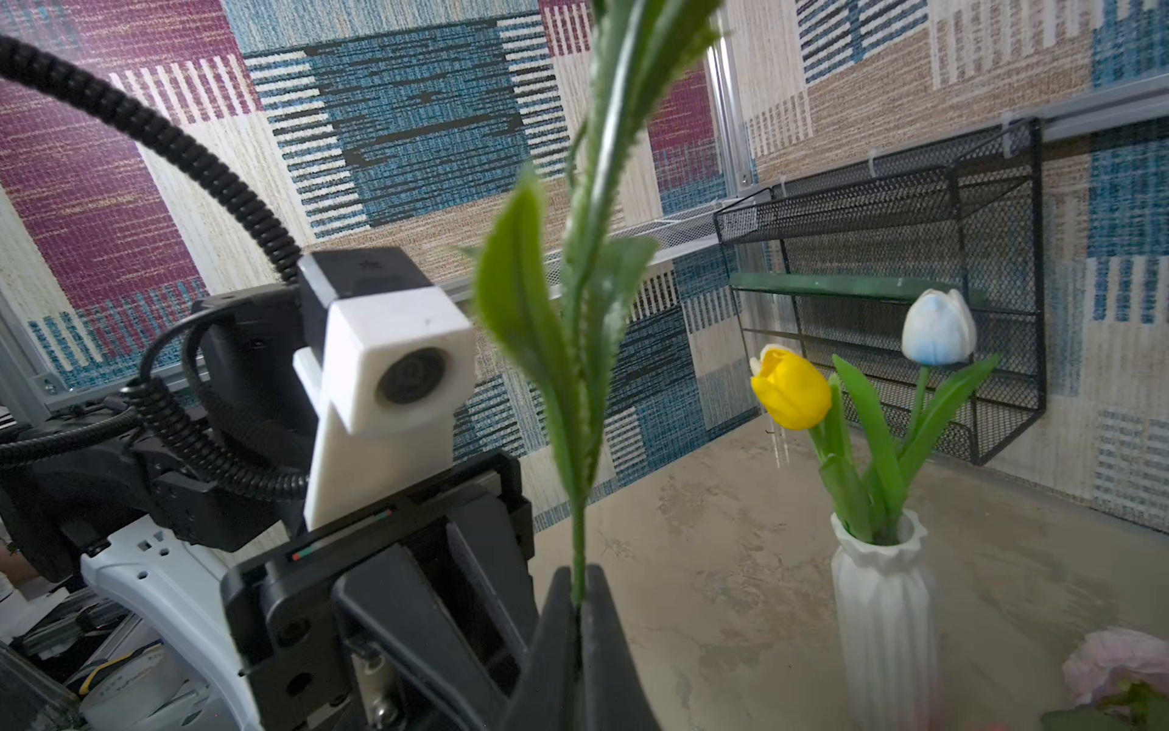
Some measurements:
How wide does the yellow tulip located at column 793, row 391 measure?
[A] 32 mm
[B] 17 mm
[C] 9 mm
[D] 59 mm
[A]
